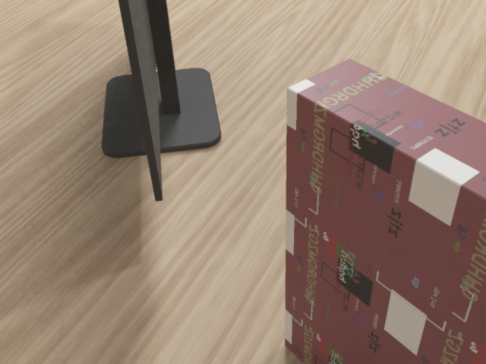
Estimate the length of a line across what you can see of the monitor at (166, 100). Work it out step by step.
Real size ≈ 17.8 cm
Edges: (106, 96), (215, 105)
Apparent size = √((215 − 106)² + (105 − 96)²) = 109 px
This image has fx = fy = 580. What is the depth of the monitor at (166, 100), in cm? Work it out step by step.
Depth = focal length × real size ÷ apparent size = 580 × 17.8 ÷ 109 = 94.7 cm
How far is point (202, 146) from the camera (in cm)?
81.6
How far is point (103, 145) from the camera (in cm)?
81.9
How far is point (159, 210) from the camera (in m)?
0.725
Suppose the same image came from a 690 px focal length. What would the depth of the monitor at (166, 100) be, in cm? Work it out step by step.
Depth = focal length × real size ÷ apparent size = 690 × 17.8 ÷ 109 = 112.7 cm
